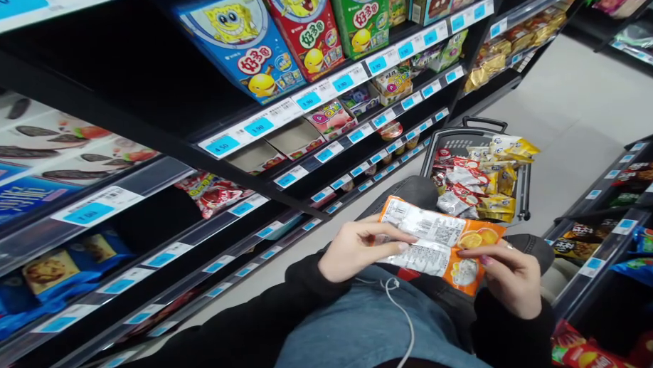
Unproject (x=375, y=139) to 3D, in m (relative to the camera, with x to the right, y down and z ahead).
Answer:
(0.188, -0.231, 0.885)

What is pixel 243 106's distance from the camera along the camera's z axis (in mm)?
418

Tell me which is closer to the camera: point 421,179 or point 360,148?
point 421,179

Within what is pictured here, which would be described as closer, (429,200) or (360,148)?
(429,200)

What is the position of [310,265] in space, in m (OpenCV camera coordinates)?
(-0.014, 0.113, 0.255)

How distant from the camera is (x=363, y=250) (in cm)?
22.0

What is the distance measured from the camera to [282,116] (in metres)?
0.435

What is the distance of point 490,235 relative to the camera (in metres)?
0.216

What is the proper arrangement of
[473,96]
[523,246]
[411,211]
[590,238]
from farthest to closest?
[473,96]
[590,238]
[523,246]
[411,211]

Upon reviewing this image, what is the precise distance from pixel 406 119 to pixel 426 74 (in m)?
0.190

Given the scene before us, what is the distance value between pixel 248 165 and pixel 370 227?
0.494 metres

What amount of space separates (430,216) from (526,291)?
13.3 centimetres

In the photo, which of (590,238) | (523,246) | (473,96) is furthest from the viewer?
(473,96)

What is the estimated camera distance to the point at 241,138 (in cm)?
43.5

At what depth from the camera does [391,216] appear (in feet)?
0.854

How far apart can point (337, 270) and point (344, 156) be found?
69.3 centimetres

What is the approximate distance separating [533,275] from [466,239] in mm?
79

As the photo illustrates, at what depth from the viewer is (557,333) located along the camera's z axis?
41.4 cm

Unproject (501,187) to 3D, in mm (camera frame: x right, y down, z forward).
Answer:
(602, 13, 665)

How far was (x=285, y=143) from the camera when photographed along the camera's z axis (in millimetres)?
652

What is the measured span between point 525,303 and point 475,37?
0.832 m

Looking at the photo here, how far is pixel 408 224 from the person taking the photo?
0.242 meters
